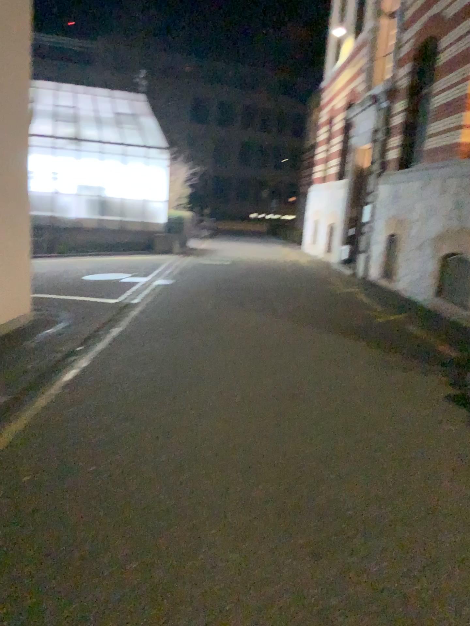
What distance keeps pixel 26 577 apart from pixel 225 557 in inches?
32.0

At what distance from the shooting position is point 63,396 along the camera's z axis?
4.05 meters

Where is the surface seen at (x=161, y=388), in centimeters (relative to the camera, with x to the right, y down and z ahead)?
(-61, 69, 435)

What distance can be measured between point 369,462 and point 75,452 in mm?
1804

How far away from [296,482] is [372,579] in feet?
2.65

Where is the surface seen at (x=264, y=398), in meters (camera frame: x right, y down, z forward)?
(0.25, 0.75, 4.23)

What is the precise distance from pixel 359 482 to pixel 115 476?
1.38 meters

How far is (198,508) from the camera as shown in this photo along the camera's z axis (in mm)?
2615

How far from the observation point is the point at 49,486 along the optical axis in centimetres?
277

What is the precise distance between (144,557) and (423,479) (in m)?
1.70

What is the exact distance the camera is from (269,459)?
3.18 metres

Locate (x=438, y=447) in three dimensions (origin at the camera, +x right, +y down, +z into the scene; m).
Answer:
(1.37, 0.95, 3.49)

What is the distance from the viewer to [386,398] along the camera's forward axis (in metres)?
4.38

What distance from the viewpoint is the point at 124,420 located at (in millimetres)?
3660

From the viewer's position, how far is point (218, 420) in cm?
374

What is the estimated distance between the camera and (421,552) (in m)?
2.37

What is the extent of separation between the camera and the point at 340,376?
4.88 meters
